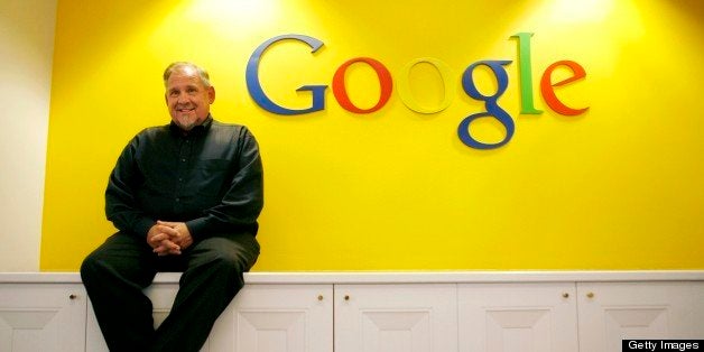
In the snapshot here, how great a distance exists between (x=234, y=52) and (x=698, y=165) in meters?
2.62

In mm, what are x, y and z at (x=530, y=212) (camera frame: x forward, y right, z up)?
(3205, 967, -197)

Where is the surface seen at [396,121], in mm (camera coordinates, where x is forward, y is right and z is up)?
(3242, 242, 297)

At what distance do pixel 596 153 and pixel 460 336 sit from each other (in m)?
1.47

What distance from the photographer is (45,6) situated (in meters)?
3.21

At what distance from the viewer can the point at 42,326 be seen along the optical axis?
93.8 inches

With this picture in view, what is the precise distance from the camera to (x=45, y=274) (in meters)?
2.38

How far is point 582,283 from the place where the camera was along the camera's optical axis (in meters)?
2.39

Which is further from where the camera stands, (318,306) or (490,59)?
(490,59)

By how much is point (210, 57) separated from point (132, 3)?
1.78 ft

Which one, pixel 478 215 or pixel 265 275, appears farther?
pixel 478 215

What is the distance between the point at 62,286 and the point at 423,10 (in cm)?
227

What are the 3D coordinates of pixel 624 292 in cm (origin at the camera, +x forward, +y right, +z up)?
(240, 111, -47)

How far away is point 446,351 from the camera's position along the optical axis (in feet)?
7.77

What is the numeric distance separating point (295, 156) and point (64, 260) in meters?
1.35

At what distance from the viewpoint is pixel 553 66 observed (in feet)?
10.7

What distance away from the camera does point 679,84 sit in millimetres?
3291

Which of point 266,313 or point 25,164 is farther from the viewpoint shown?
point 25,164

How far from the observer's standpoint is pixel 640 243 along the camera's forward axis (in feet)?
10.5

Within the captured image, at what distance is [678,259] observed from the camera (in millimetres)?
3184

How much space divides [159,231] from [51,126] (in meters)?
1.24
